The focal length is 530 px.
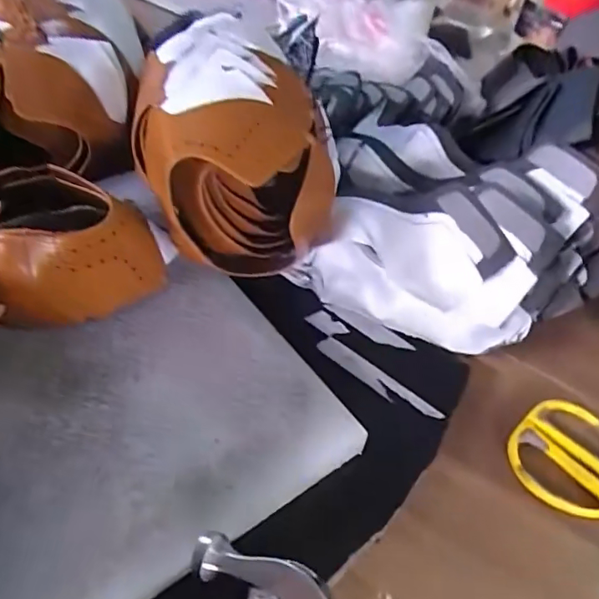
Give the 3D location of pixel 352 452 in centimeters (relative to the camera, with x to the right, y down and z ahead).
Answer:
(3.9, 11.5, 39.3)

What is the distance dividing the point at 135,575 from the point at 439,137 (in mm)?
533

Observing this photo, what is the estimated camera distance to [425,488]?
39.3cm

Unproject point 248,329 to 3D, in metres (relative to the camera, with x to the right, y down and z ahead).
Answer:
(-0.043, 0.025, 0.441)

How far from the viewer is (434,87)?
2.293 feet

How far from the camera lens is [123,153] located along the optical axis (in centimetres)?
55.4

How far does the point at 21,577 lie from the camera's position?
0.306 metres

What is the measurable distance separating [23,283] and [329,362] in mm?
251

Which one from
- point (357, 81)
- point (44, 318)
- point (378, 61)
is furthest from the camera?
point (378, 61)

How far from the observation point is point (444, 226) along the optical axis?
0.505 meters

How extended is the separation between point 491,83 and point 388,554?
600mm

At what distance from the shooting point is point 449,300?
19.17 inches

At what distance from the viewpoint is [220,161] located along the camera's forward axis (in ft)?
1.316

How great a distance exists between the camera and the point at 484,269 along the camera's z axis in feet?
1.612

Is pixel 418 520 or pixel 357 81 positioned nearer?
pixel 418 520

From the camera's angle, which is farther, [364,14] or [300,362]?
[364,14]

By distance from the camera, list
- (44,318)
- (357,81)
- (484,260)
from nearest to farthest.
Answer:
(44,318), (484,260), (357,81)

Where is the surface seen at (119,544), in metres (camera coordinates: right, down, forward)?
(-0.111, 0.151, 0.324)

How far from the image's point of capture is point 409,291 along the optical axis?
0.480 metres

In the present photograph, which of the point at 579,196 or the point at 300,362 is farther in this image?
the point at 579,196

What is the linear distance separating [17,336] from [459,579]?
1.219 feet

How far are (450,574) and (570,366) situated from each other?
0.769 ft

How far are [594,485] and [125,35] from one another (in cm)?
67.3
